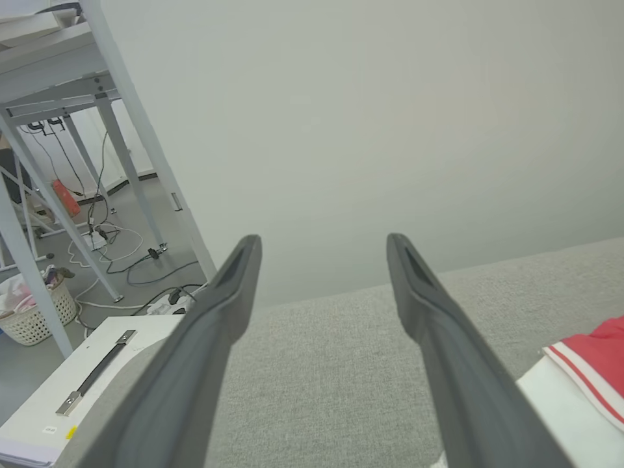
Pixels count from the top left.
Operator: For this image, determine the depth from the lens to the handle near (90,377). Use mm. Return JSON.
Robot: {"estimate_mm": 606}
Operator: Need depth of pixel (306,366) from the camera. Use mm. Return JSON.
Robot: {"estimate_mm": 282}
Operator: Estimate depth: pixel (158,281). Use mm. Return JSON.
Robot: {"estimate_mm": 1223}
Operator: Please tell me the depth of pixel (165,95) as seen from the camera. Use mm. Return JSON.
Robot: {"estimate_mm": 461}
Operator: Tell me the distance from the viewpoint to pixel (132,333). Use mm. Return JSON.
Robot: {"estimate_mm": 694}
